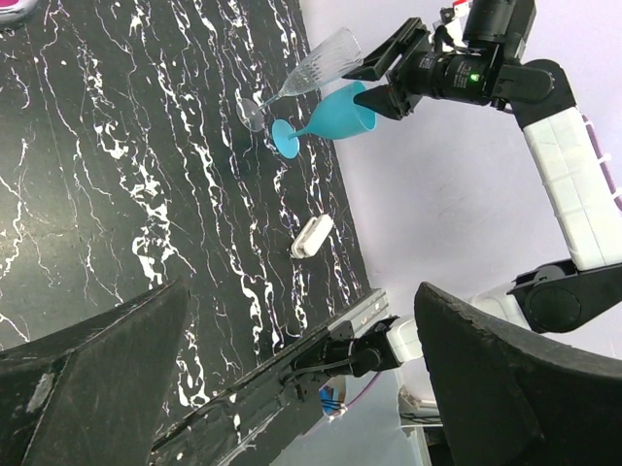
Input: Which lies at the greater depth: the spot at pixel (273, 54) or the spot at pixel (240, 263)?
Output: The spot at pixel (273, 54).
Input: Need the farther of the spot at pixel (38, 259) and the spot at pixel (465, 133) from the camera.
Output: The spot at pixel (465, 133).
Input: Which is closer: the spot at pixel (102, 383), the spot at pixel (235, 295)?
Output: The spot at pixel (102, 383).
